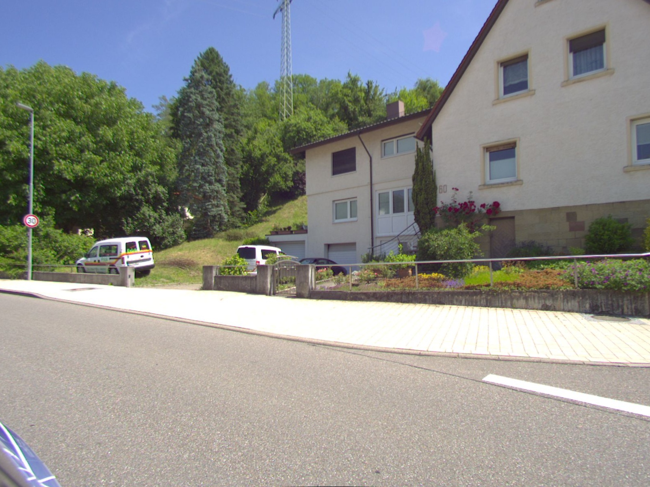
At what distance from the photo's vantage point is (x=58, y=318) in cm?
940

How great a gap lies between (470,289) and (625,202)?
558cm

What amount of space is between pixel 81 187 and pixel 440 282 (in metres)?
26.7

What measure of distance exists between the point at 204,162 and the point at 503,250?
73.0 ft

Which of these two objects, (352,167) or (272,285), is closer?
(272,285)

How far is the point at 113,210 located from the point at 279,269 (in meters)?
22.1

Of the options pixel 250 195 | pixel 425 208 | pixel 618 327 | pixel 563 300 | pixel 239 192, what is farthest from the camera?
pixel 250 195

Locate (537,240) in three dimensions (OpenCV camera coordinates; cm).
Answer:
(664, -8, 1249)

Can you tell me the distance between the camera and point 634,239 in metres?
10.3

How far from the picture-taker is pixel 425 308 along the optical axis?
9166mm

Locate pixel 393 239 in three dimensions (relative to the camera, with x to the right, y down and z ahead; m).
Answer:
(3.30, -0.18, 19.56)

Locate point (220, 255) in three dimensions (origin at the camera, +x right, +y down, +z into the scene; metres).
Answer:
(-6.27, 0.67, 24.50)

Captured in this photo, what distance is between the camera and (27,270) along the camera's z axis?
2007cm

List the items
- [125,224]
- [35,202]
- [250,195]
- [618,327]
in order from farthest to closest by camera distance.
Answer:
1. [250,195]
2. [125,224]
3. [35,202]
4. [618,327]

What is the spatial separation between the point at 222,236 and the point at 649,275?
24.6 m

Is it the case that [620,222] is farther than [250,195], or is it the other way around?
[250,195]

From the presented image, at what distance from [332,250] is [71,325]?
15.5 metres

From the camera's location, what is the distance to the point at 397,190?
19.5 m

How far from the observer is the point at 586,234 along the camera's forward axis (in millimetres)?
11648

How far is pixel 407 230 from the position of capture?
19083mm

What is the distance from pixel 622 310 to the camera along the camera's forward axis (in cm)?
806

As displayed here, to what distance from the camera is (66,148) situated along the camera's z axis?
25.6 m

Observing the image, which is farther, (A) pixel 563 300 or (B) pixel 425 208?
(B) pixel 425 208
